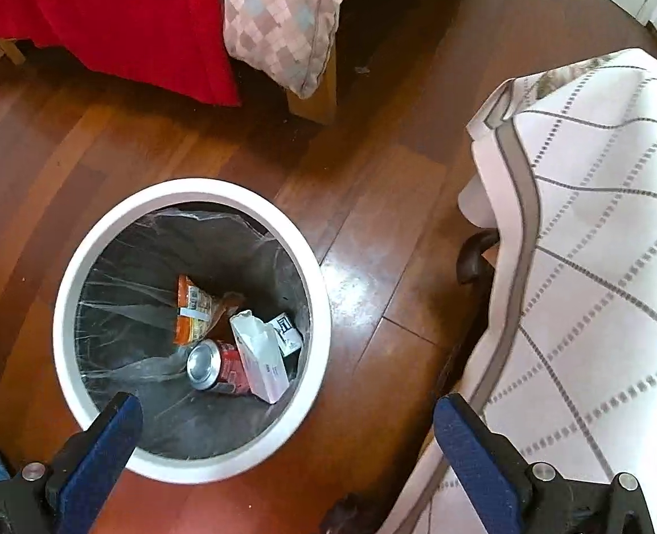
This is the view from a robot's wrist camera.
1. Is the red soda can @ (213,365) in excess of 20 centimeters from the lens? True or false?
true
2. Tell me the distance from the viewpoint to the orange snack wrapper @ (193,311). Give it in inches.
approx. 15.1 inches
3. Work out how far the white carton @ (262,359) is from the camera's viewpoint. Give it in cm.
approx. 38.5 centimeters
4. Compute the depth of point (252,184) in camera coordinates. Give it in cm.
approx. 58.4 centimeters
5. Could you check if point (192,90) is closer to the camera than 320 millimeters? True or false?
false
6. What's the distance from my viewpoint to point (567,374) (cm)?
approx. 13.9 centimeters
